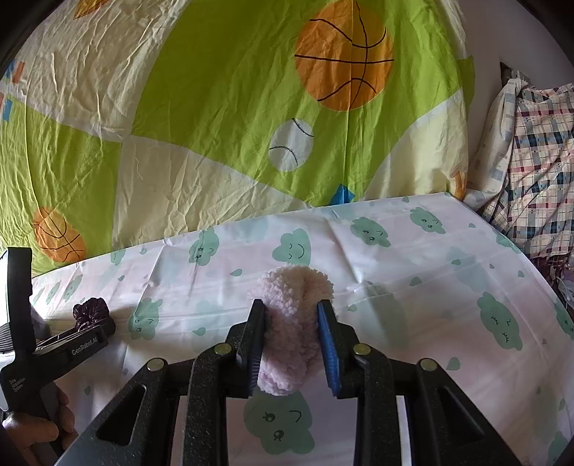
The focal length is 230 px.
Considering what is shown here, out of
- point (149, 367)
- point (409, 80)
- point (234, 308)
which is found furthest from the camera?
point (409, 80)

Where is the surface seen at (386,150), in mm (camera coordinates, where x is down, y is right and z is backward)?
(-121, 141, -284)

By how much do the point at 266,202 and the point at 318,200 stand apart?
0.248 ft

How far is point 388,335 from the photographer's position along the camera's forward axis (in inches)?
5.85

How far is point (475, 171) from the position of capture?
0.993 feet

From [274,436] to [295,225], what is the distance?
0.236 m

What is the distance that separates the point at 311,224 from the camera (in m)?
0.287

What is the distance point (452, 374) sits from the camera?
10.6 centimetres

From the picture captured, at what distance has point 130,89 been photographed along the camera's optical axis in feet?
0.583

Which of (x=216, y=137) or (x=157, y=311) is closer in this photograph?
(x=157, y=311)

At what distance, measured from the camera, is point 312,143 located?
27.4cm

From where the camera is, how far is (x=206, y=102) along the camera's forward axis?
0.758 ft

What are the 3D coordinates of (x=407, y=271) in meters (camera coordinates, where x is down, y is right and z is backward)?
(0.037, 0.120, -0.199)

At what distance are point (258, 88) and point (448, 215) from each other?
309mm

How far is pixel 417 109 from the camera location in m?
0.245

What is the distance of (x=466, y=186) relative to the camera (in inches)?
12.03

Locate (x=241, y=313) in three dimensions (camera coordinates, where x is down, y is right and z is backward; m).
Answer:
(0.072, -0.042, -0.191)

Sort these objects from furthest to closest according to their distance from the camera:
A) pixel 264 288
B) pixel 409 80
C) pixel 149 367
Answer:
pixel 409 80
pixel 264 288
pixel 149 367

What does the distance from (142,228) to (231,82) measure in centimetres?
25.6

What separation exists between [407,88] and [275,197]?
0.251 meters

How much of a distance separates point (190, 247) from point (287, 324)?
0.236m

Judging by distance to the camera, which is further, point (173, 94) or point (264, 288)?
point (173, 94)

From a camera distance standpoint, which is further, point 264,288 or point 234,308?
point 234,308
